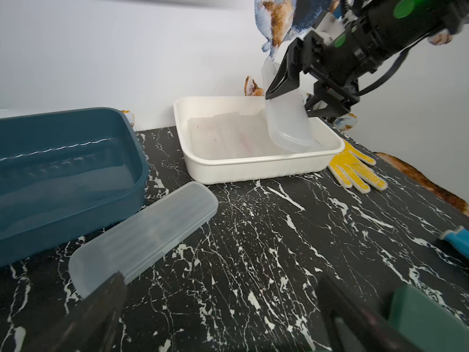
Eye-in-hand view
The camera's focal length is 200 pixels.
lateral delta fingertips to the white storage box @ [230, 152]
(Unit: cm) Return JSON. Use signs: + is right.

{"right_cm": 1.5}

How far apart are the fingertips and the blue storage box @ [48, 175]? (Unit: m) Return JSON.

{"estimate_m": 0.404}

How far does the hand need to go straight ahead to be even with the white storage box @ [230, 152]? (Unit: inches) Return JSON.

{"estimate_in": 12.9}

